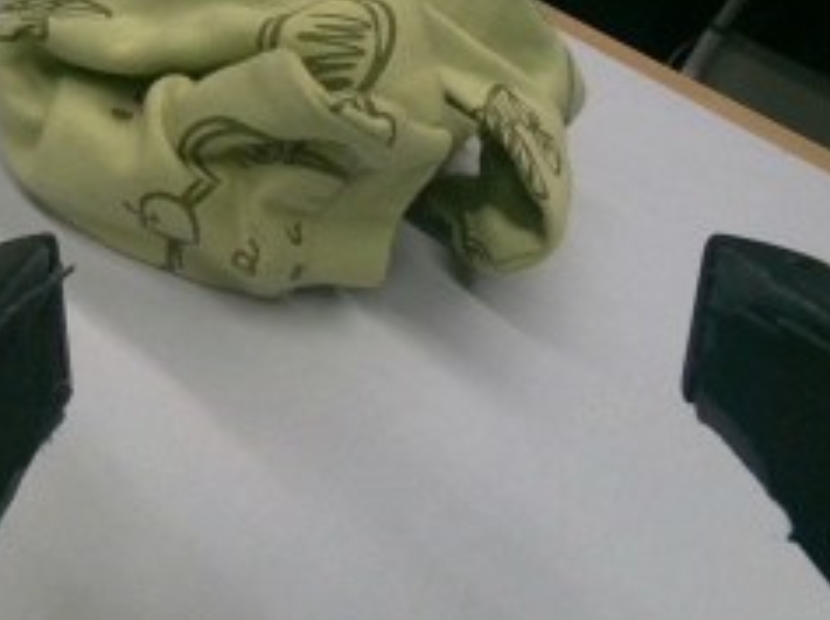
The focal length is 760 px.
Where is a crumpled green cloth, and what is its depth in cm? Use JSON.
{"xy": [274, 64], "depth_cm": 16.9}
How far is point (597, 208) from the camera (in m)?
0.296
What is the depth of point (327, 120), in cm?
16.6
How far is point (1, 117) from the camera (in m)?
0.204
